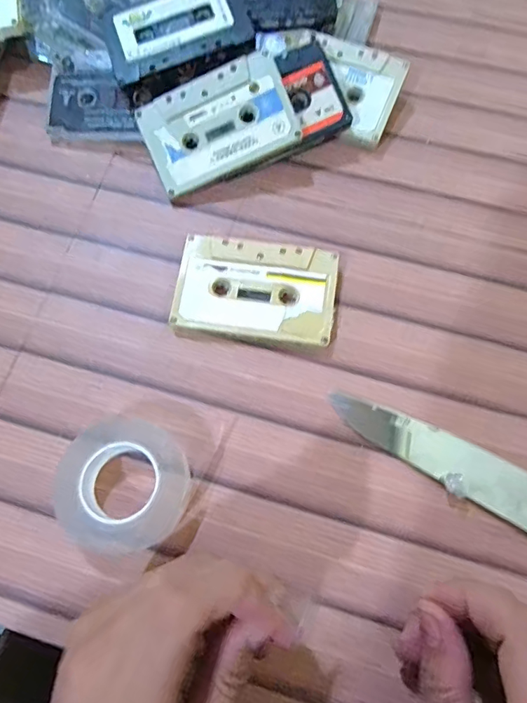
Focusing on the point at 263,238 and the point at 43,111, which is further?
the point at 43,111

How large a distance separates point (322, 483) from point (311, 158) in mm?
225

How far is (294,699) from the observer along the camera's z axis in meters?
0.230

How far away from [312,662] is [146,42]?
399 millimetres

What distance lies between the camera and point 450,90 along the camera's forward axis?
0.362 meters

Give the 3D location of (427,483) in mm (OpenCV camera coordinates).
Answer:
(92, 74, 266)

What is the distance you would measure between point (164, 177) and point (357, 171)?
137 mm

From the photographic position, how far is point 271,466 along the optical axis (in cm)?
27.1

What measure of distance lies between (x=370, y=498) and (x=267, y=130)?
24.3cm

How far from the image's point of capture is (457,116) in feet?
1.162

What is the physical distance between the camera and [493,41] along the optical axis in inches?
15.11

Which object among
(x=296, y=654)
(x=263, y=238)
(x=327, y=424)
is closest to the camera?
(x=296, y=654)

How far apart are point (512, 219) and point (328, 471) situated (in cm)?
21.1

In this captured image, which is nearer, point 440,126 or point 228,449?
point 228,449

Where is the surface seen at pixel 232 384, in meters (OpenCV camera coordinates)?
(-0.019, 0.020, 0.285)

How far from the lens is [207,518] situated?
0.859ft

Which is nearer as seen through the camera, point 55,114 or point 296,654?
point 296,654

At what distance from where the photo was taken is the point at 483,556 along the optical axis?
252 millimetres

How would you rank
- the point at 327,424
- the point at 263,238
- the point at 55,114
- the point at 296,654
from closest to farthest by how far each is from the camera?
the point at 296,654, the point at 327,424, the point at 263,238, the point at 55,114

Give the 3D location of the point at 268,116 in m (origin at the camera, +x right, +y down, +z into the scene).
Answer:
(0.004, -0.157, 0.316)

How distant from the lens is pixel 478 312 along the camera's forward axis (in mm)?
298

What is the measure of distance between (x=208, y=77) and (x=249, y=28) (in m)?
0.053

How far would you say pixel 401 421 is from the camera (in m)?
0.277
